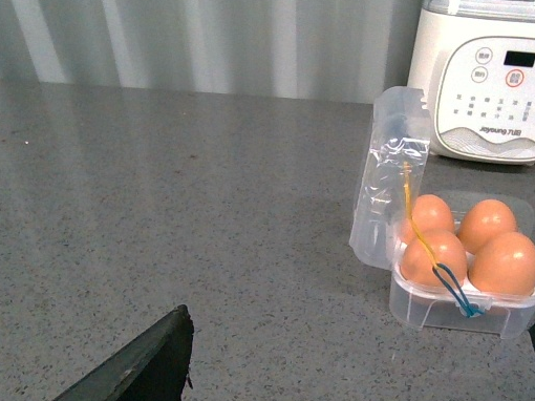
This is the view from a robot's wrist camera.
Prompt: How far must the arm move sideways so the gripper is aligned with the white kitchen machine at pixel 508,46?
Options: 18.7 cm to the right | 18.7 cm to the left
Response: 18.7 cm to the right

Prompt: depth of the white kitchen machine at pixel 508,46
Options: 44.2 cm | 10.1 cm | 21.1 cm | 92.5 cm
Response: 44.2 cm

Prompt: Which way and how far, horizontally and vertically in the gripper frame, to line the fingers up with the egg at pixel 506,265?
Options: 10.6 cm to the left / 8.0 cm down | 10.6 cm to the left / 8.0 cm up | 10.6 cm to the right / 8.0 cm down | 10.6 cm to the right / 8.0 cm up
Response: 10.6 cm to the right / 8.0 cm down

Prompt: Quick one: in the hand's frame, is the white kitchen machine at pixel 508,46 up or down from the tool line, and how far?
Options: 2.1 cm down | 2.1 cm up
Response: 2.1 cm up

